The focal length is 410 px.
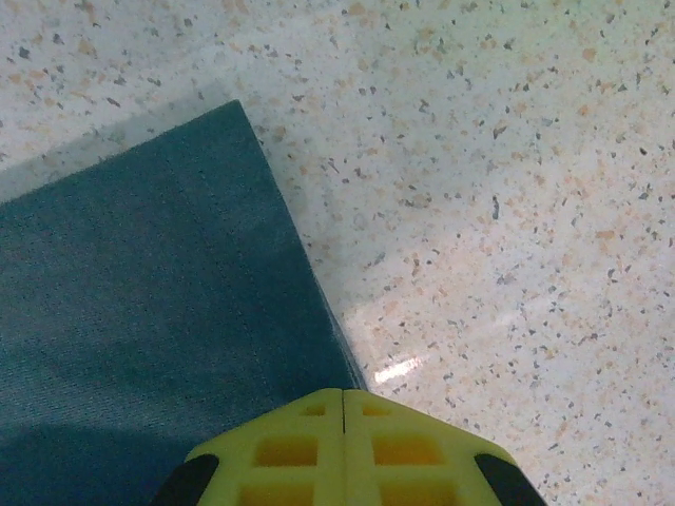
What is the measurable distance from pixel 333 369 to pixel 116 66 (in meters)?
0.102

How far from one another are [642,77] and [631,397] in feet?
0.390

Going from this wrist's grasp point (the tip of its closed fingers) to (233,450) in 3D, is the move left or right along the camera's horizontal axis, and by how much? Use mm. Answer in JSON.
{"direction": "left", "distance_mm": 18}

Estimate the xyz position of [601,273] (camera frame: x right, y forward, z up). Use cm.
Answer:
(9.5, 14.7, -0.6)

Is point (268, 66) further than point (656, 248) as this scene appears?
No

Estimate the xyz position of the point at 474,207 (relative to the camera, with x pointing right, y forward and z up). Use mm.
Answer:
(44, 133, 16)

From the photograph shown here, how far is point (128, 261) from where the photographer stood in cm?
10.7

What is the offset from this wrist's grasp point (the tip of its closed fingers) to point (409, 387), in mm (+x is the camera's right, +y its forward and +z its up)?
(23, 48, -10)

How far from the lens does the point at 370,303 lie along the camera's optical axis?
0.436 feet

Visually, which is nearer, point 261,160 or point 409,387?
point 261,160

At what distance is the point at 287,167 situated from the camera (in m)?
0.120

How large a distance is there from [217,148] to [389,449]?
0.272ft

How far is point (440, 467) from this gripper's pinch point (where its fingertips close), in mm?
36

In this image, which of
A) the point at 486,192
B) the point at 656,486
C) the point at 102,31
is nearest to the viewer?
the point at 102,31

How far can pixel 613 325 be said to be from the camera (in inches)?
6.01

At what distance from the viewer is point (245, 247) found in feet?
0.371

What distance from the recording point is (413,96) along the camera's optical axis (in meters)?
0.123

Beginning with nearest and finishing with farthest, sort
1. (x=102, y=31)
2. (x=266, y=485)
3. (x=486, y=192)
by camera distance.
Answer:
1. (x=266, y=485)
2. (x=102, y=31)
3. (x=486, y=192)

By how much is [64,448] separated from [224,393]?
43 millimetres

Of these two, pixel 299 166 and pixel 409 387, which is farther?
pixel 409 387

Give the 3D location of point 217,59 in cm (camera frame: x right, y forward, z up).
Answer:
(-3.3, 11.1, 5.4)

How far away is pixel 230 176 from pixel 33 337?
0.215 ft

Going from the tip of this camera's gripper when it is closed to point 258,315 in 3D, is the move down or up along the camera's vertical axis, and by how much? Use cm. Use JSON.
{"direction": "up", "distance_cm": 1.8}

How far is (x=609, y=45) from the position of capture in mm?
131

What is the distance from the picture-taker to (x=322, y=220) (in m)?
0.125

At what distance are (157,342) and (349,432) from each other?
6.6cm

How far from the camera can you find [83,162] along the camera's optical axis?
0.360ft
